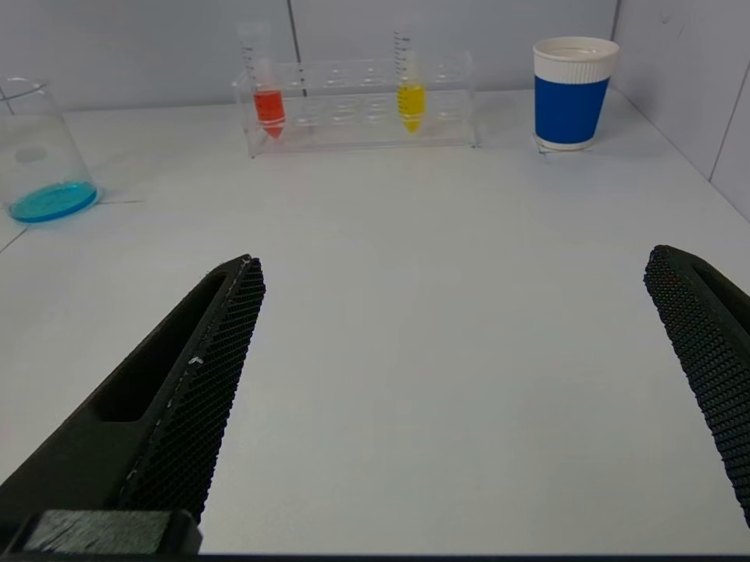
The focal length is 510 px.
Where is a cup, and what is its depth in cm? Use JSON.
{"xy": [573, 59], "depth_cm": 44.0}
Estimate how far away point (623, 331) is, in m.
0.30
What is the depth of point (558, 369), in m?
0.28
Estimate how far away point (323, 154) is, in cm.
52.2
